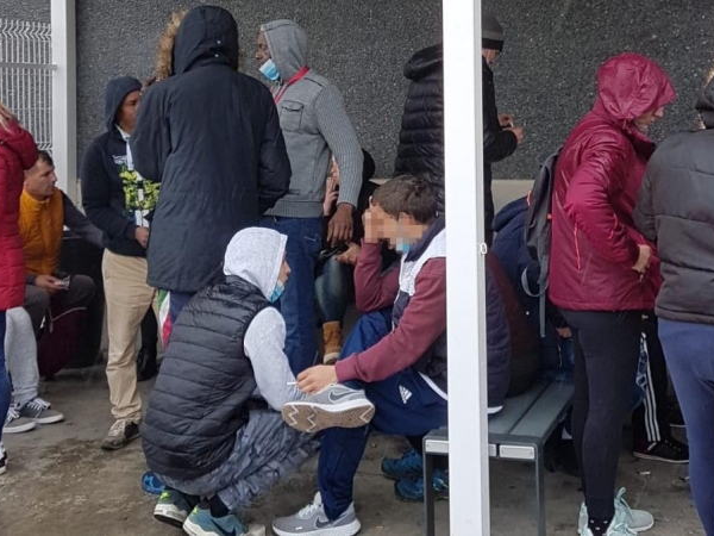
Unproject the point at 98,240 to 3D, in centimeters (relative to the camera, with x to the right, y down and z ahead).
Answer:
(-129, -14, 544)

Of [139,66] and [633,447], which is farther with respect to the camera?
[139,66]

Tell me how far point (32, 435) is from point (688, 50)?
12.2 ft

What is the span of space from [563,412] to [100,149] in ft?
7.70

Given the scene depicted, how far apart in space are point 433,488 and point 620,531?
25.4 inches

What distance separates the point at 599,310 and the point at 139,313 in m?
2.31

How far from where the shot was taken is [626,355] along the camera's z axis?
136 inches

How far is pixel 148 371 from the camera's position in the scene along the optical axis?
594cm

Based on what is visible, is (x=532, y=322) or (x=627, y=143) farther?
(x=532, y=322)

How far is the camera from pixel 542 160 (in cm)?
572

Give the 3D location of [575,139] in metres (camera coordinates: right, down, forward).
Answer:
(0.71, -0.41, 3.46)

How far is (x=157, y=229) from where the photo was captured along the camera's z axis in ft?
12.9

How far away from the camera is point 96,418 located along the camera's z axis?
532cm

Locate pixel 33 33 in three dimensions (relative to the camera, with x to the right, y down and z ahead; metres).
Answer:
(-1.94, -1.41, 6.58)

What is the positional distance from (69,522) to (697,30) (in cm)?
374

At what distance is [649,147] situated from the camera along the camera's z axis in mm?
3474

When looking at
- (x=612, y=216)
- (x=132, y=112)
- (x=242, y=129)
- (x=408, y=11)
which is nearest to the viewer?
(x=612, y=216)

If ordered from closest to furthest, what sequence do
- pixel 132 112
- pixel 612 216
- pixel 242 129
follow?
1. pixel 612 216
2. pixel 242 129
3. pixel 132 112

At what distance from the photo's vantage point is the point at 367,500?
4131 mm

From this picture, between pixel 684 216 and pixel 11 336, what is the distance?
337cm

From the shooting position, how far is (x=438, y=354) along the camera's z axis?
3620 millimetres

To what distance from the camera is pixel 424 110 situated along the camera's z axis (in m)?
4.39

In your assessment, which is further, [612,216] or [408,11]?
[408,11]
